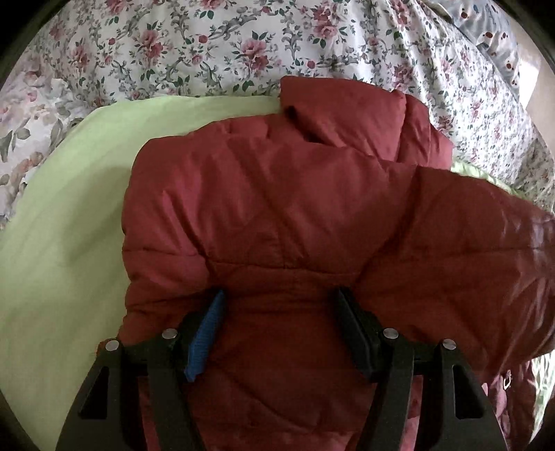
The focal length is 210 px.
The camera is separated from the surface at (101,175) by 0.21 metres.
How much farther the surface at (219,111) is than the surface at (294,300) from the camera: 0.15 metres.
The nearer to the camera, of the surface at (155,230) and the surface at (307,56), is the surface at (155,230).
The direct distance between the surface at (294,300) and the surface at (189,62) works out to 0.37 metres.
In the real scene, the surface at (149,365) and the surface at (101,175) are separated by 0.28 metres, point to point.
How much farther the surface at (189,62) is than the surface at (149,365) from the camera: 0.19 metres.
